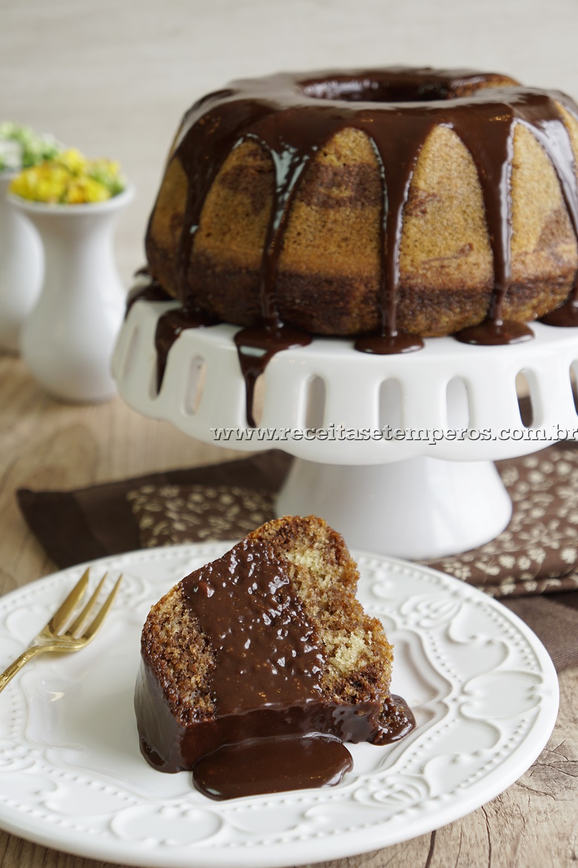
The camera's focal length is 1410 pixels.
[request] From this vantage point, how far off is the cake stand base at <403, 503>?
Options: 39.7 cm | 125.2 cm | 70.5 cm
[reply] 70.5 cm
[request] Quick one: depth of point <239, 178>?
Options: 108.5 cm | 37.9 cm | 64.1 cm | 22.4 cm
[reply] 64.1 cm
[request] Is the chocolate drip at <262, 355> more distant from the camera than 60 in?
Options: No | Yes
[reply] No
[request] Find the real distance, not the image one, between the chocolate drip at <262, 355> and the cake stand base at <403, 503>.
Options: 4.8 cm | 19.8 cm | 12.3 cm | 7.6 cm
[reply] 12.3 cm
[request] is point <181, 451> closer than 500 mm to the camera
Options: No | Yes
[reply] No
